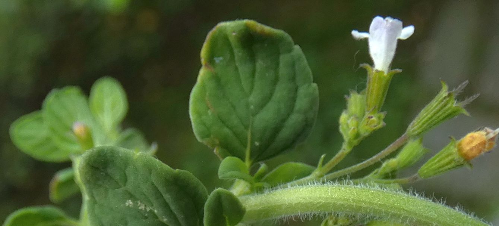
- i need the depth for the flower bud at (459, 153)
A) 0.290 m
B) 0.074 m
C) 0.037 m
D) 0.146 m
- B
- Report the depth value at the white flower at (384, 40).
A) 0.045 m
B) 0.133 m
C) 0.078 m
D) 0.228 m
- C
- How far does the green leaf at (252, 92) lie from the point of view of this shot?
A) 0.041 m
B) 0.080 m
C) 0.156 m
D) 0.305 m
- B
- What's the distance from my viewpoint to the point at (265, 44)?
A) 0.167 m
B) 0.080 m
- B
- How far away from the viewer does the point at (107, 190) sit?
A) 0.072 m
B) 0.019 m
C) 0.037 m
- A
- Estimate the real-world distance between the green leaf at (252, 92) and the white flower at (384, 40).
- 0.016 m.
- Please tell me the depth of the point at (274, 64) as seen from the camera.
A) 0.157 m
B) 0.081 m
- B
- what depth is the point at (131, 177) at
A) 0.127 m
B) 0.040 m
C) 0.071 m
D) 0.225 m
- C
